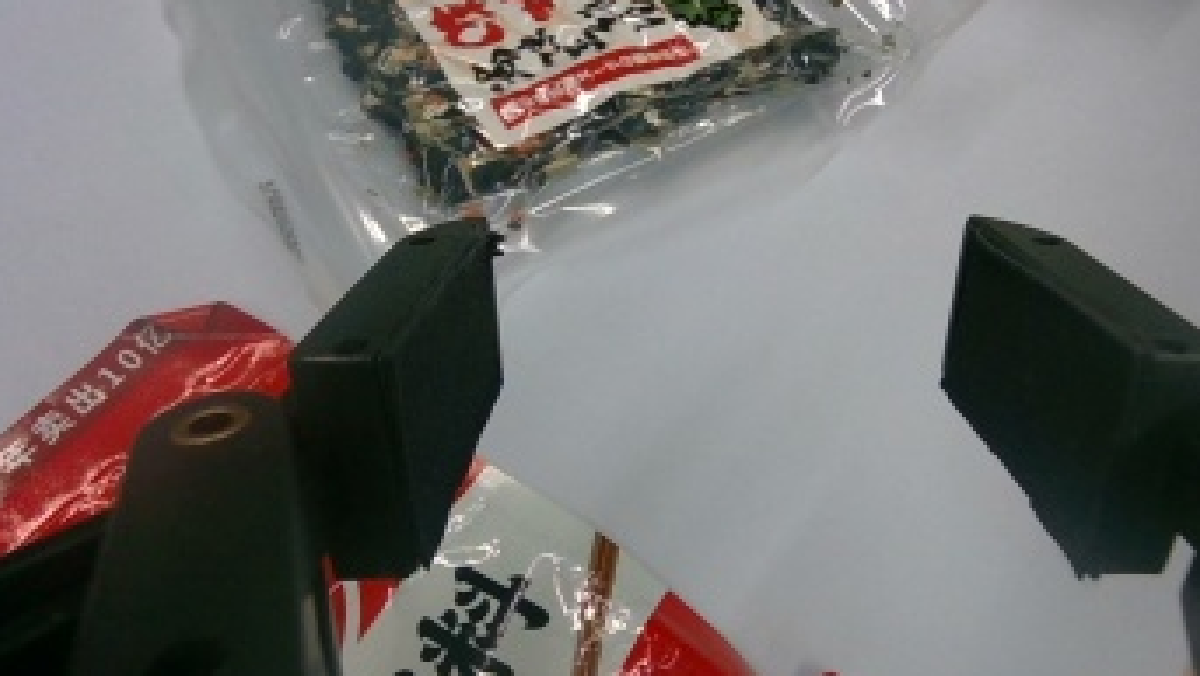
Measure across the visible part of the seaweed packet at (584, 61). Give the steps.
Actual size ≈ 28.1 cm
Endpoints: (200, 118), (972, 5)
Apparent size = sqrt((972 - 200)^2 + (118 - 5)^2) = 780 px
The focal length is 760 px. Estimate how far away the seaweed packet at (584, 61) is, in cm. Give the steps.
Distance from the camera = focal length * actual size / apparent size = 760 * 28.1 / 780 = 27.4 cm
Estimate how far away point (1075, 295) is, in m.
0.084
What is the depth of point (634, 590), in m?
0.186
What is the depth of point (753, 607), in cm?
19.6
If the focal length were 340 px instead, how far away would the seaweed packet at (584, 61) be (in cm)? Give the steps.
Distance from the camera = focal length * actual size / apparent size = 340 * 28.1 / 780 = 12.2 cm
